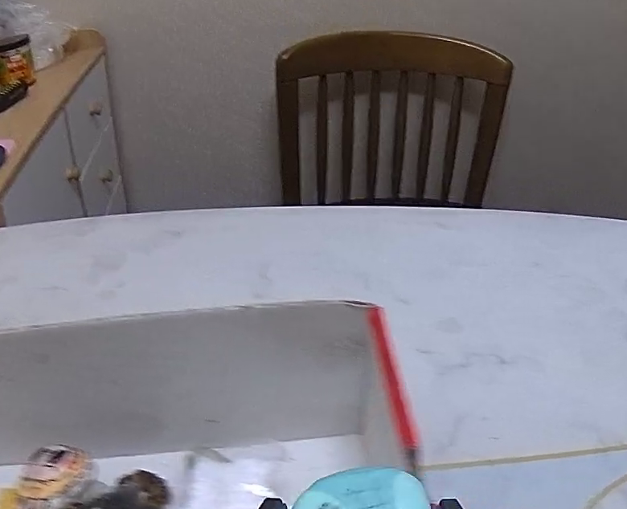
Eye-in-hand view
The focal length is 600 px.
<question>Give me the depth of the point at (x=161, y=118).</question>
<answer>1197 mm.</answer>
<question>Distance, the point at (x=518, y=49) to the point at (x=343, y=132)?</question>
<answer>415 mm.</answer>
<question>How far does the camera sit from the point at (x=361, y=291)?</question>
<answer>496 mm.</answer>
